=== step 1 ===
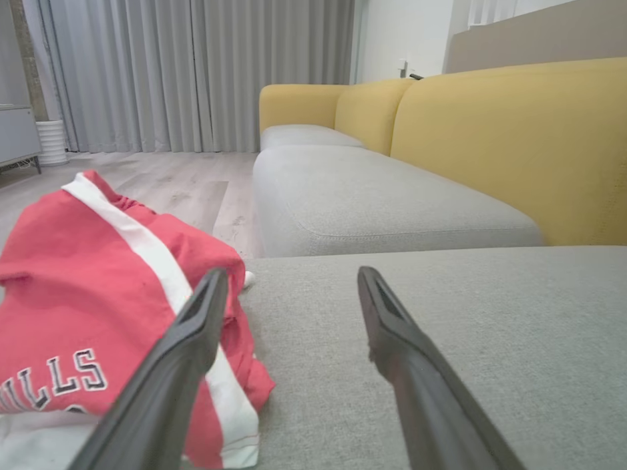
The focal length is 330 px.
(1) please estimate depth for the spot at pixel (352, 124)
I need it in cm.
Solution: 225.0
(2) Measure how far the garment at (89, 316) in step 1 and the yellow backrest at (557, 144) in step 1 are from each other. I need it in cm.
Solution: 90.8
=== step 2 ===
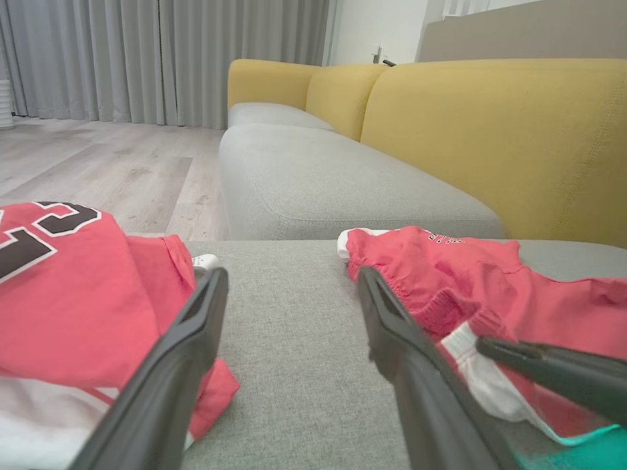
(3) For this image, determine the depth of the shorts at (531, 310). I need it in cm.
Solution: 27.4
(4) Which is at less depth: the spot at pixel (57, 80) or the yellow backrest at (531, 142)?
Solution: yellow backrest at (531, 142)
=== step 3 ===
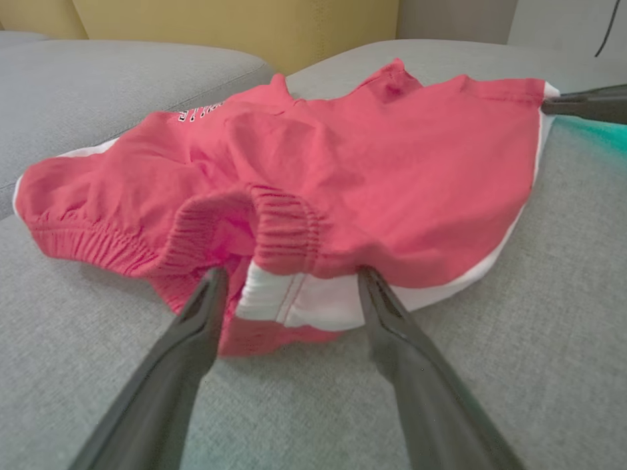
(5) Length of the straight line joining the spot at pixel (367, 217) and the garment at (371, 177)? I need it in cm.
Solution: 3.9
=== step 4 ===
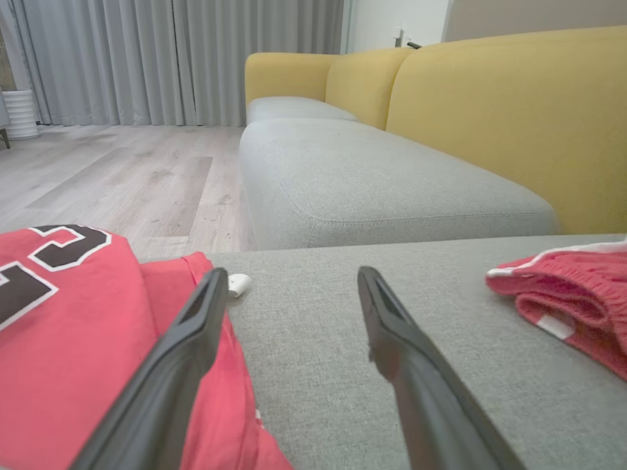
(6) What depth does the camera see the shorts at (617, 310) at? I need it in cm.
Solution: 20.0
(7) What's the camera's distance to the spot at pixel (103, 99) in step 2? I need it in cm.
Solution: 303.9
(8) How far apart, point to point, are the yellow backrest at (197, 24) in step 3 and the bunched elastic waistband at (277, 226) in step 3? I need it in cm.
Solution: 88.2
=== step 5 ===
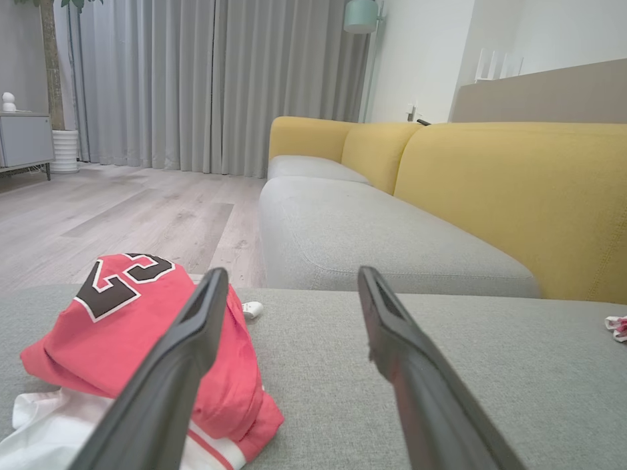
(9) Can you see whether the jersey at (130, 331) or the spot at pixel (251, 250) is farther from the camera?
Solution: spot at pixel (251, 250)
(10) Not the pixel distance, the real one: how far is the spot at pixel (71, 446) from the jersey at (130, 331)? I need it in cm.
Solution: 8.2
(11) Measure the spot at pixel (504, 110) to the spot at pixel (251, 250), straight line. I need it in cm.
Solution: 125.9
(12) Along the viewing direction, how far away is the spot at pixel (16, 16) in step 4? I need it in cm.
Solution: 261.8
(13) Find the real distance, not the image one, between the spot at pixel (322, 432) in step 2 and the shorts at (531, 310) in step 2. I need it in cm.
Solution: 20.7
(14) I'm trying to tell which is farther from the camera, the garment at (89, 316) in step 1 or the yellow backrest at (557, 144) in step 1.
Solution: yellow backrest
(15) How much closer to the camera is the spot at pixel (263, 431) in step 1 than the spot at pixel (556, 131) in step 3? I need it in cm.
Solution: 6.0
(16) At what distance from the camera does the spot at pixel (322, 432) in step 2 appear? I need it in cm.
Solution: 17.2
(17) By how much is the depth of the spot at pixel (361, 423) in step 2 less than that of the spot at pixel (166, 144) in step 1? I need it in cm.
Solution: 323.3
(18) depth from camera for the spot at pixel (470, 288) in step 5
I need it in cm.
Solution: 67.8
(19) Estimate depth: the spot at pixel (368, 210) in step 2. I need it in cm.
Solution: 63.8
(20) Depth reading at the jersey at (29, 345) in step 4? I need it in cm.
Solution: 14.0
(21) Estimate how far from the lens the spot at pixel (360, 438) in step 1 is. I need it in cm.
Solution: 18.5
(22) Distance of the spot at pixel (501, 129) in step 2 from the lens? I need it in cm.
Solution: 82.4
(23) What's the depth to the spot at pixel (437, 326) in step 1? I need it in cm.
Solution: 28.3
